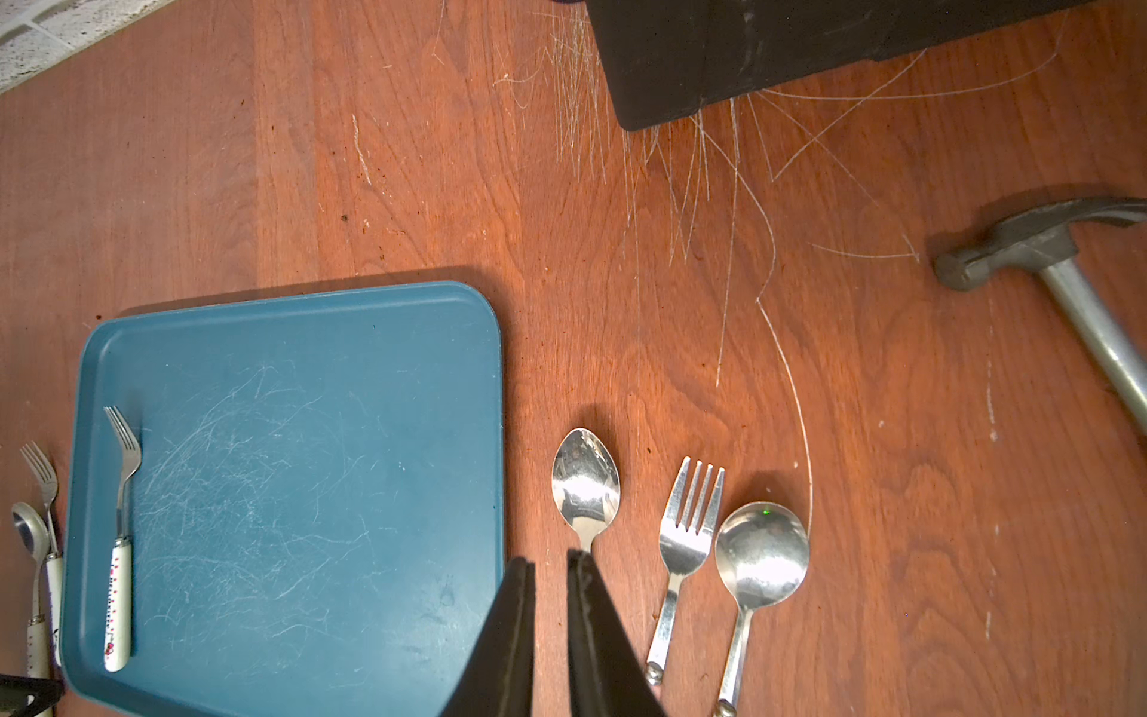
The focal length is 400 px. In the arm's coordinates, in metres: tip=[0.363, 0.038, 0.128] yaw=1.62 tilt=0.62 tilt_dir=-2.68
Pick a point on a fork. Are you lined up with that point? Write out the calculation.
Fork: pixel (117, 628)
Spot straight below the gripper: (560, 583)
Offset right in the picture ~ -0.371 m
Offset up in the picture ~ -0.121 m
Picture right, in the arm's axes = (cos(yaw), sin(yaw)) = (cos(1.62), sin(1.62)) = (-0.049, 0.999)
Picture up, in the arm's axes = (-sin(yaw), cos(yaw)) = (-0.999, -0.049)
Move = offset right * picture right + offset up * picture up = -0.371 * (-0.049, 0.999) + (-0.121) * (-0.999, -0.049) = (0.139, -0.365) m
Goal = tip + move = (0.363, 0.038) + (0.139, -0.365) = (0.502, -0.327) m
Length of the move = sqrt(0.139**2 + (-0.365)**2) = 0.391 m
Lined up (within 0.02 m)? 0.391 >= 0.02, so no
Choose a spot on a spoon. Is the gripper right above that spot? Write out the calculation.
Spoon: pixel (587, 484)
Spot straight below the gripper: (560, 583)
Offset right in the picture ~ -0.016 m (as if seen from straight overhead; perspective puts the point's pixel right of the landing spot)
Offset up in the picture ~ 0.001 m
Picture right, in the arm's axes = (cos(yaw), sin(yaw)) = (cos(1.62), sin(1.62)) = (-0.049, 0.999)
Picture up, in the arm's axes = (-sin(yaw), cos(yaw)) = (-0.999, -0.049)
Move = offset right * picture right + offset up * picture up = -0.016 * (-0.049, 0.999) + 0.001 * (-0.999, -0.049) = (0.000, -0.016) m
Goal = tip + move = (0.363, 0.038) + (0.000, -0.016) = (0.363, 0.022) m
Length of the move = sqrt(0.000**2 + (-0.016)**2) = 0.016 m
Lined up (within 0.02 m)? 0.016 < 0.02, so yes
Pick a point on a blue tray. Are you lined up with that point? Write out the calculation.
Blue tray: pixel (316, 484)
Spot straight below the gripper: (560, 583)
Offset right in the picture ~ -0.195 m
Offset up in the picture ~ -0.012 m (as if seen from straight overhead; perspective puts the point's pixel above the landing spot)
Picture right, in the arm's axes = (cos(yaw), sin(yaw)) = (cos(1.62), sin(1.62)) = (-0.049, 0.999)
Picture up, in the arm's axes = (-sin(yaw), cos(yaw)) = (-0.999, -0.049)
Move = offset right * picture right + offset up * picture up = -0.195 * (-0.049, 0.999) + (-0.012) * (-0.999, -0.049) = (0.022, -0.194) m
Goal = tip + move = (0.363, 0.038) + (0.022, -0.194) = (0.385, -0.156) m
Length of the move = sqrt(0.022**2 + (-0.194)**2) = 0.195 m
Lined up (within 0.02 m)? 0.195 >= 0.02, so no
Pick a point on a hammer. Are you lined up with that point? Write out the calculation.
Hammer: pixel (1029, 242)
Spot straight below the gripper: (560, 583)
Offset right in the picture ~ 0.156 m
Offset up in the picture ~ 0.095 m
Picture right, in the arm's axes = (cos(yaw), sin(yaw)) = (cos(1.62), sin(1.62)) = (-0.049, 0.999)
Picture up, in the arm's axes = (-sin(yaw), cos(yaw)) = (-0.999, -0.049)
Move = offset right * picture right + offset up * picture up = 0.156 * (-0.049, 0.999) + 0.095 * (-0.999, -0.049) = (-0.103, 0.151) m
Goal = tip + move = (0.363, 0.038) + (-0.103, 0.151) = (0.260, 0.189) m
Length of the move = sqrt((-0.103)**2 + 0.151**2) = 0.183 m
Lined up (within 0.02 m)? 0.183 >= 0.02, so no
